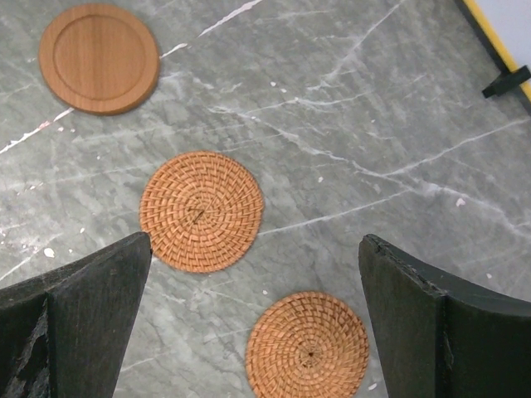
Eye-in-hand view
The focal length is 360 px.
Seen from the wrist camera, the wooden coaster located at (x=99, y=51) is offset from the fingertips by 129 millimeters left.
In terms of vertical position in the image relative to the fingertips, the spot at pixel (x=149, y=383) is further down.
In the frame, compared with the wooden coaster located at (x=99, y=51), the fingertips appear lower.
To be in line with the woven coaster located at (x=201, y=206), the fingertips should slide 49 millimeters left.
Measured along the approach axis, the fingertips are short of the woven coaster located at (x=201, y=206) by 101 millimeters.
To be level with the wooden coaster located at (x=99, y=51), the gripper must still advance 189 millimeters.
